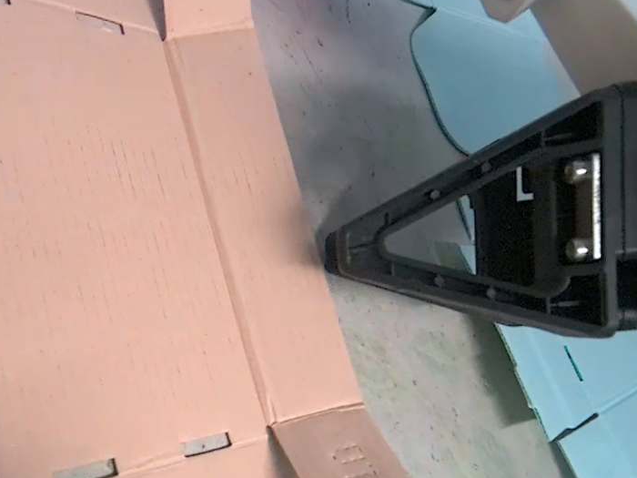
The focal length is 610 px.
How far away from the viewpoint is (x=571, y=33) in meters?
0.264

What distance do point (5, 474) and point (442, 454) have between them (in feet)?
0.663

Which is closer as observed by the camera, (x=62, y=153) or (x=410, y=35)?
(x=62, y=153)

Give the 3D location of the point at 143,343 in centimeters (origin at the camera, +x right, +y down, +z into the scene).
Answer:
(-5.5, 3.1, 18.4)

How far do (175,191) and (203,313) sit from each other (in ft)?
0.143

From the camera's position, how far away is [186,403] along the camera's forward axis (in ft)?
0.616

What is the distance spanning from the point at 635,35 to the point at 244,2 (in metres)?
0.138

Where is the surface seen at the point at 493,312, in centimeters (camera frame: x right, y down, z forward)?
(5.4, 2.5, 22.5)

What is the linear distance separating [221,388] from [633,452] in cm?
29.4

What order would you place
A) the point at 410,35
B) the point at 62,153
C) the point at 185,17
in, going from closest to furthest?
the point at 62,153 → the point at 185,17 → the point at 410,35

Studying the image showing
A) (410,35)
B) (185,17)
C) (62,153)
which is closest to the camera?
(62,153)

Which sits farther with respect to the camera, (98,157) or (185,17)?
(185,17)

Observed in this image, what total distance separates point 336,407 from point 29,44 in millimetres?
161

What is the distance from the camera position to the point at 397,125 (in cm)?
36.8

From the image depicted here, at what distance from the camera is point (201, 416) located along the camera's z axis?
0.190 meters

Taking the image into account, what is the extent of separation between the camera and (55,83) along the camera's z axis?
20.1 centimetres

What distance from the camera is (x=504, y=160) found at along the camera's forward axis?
8.83 inches

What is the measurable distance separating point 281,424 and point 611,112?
0.427 ft

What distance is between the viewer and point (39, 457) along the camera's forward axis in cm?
14.4

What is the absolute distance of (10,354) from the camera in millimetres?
150

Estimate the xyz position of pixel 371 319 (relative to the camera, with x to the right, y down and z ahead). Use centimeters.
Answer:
(2.0, 3.5, 28.3)

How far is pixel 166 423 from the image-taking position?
179mm

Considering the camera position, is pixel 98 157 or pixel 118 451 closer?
pixel 118 451
